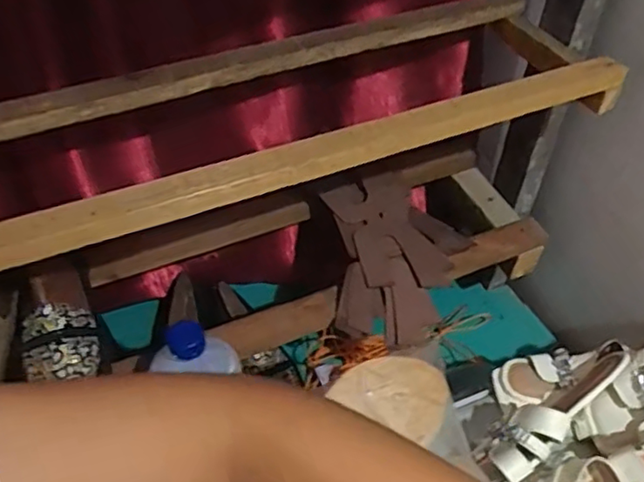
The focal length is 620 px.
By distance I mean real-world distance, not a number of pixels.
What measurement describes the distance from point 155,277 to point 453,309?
455 mm

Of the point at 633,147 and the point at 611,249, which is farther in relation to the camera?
the point at 611,249

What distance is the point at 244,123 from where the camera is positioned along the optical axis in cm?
80.0

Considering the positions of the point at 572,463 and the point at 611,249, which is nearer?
the point at 572,463

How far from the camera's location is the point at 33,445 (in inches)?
9.85

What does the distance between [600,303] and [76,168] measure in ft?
2.349

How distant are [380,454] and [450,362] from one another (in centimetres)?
62.2

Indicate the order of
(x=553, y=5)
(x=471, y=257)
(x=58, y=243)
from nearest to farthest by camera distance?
(x=58, y=243) → (x=553, y=5) → (x=471, y=257)

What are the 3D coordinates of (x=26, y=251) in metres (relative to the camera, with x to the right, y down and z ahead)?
(-0.205, 0.007, 0.442)

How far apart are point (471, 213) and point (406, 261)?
188mm

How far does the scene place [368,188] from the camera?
77.8 cm

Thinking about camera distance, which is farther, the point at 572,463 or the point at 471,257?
the point at 471,257

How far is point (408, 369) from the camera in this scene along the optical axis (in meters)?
0.468

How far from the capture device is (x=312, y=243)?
3.255 feet

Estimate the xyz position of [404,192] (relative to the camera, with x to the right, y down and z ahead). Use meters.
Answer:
(0.104, -0.060, 0.766)

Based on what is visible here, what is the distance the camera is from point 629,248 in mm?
777

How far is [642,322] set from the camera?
0.775m

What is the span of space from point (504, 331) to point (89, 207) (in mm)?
656

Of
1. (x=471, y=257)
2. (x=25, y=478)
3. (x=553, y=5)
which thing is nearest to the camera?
(x=25, y=478)

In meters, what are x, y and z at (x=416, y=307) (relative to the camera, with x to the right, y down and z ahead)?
(0.112, 0.079, 0.724)

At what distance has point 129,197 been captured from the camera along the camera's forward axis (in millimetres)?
472

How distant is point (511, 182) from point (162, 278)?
0.519 meters

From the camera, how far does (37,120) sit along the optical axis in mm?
573
